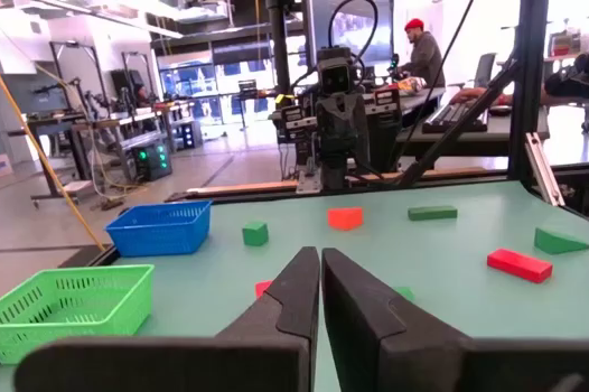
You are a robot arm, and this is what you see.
**From the jaws, how far left or right is the green bin seen at (91, 301)?**
left: 0.251m

**Forward distance along the gripper's pointing direction, fingertips to the red block seen at (516, 263)?**
around 0.286m

**Is the red block seen at (516, 263) left or right of the gripper, and by how much?**
right: 0.268m

**how far do I still have to push forward to be even with the green bin seen at (91, 301)**
around 0.282m

